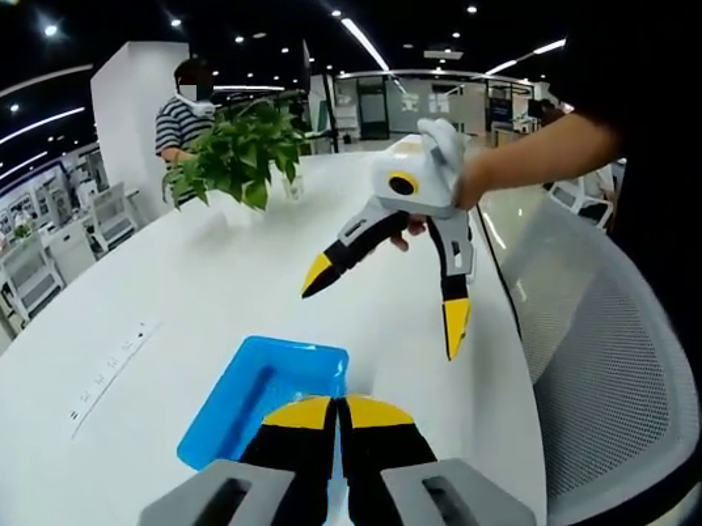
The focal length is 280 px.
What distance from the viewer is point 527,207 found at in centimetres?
278.2

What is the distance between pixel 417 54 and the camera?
168.72 inches

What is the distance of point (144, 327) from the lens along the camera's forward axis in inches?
15.19

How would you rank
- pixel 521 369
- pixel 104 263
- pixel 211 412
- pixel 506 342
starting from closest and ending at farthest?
pixel 211 412 < pixel 521 369 < pixel 506 342 < pixel 104 263

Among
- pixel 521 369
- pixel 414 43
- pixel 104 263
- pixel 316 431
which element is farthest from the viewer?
pixel 414 43

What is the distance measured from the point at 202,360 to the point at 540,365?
1.586 feet

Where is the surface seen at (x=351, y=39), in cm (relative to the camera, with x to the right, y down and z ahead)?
(7.9, -395.2, 370.9)

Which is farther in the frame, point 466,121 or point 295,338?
point 466,121

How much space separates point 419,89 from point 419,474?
656.6 centimetres

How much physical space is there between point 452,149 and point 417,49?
575.5 cm

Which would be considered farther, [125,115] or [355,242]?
[125,115]

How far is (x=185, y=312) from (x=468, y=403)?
0.461 metres

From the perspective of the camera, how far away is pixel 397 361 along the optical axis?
1.040ft

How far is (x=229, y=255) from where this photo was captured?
1.952 feet

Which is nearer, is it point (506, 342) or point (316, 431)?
point (316, 431)

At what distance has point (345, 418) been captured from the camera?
0.315 feet

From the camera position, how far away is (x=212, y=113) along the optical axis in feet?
3.959

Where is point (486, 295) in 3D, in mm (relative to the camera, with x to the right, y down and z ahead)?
(220, 50, 408)

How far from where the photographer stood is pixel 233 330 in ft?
1.254

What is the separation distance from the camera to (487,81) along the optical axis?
456.0 cm

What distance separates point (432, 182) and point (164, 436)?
0.389m

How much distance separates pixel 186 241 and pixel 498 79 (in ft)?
21.657

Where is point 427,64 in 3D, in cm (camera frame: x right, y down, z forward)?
(172.0, -430.7, 470.7)
